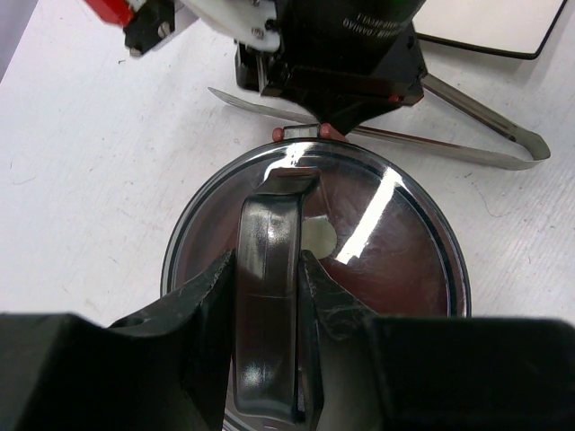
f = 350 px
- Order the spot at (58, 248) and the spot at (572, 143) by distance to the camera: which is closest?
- The spot at (572, 143).
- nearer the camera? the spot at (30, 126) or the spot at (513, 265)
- The spot at (513, 265).
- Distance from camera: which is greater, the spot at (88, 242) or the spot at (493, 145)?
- The spot at (88, 242).
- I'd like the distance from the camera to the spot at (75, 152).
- About 40.4 centimetres.
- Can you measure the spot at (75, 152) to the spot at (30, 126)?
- About 8.3 centimetres.
